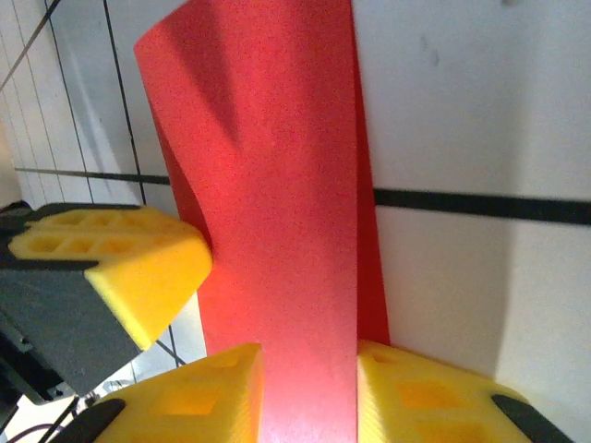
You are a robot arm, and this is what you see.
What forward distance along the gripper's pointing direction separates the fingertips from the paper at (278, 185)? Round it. 0.03 m
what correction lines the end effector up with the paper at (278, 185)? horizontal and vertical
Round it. 0.01 m to the left and 0.04 m up
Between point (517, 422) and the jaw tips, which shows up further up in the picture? the jaw tips
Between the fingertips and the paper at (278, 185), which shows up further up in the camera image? the paper at (278, 185)
